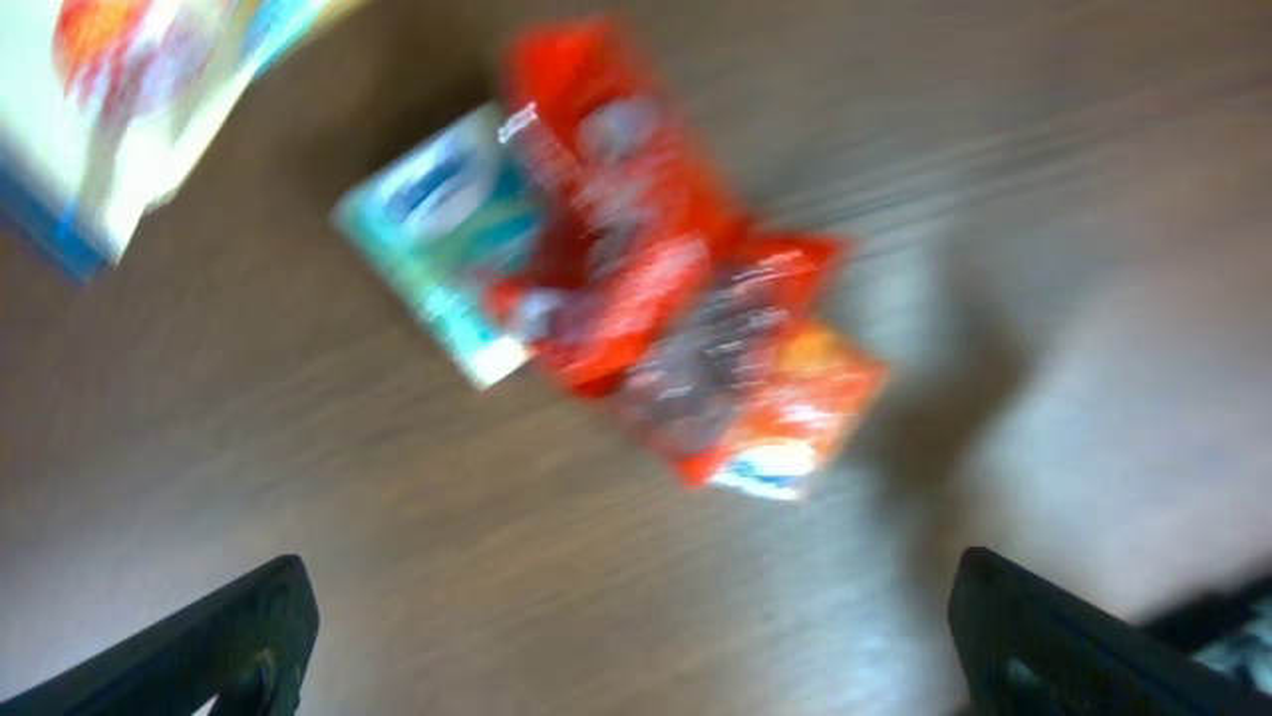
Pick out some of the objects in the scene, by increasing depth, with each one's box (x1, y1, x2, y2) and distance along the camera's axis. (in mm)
1. red plastic wrapper: [493, 20, 743, 394], 170 mm
2. colorful plastic package: [0, 0, 354, 276], 174 mm
3. colorful plastic package: [334, 105, 541, 390], 199 mm
4. colorful plastic package: [616, 235, 839, 455], 231 mm
5. red plastic wrapper: [612, 235, 886, 499], 242 mm
6. colorful plastic package: [680, 320, 888, 499], 255 mm

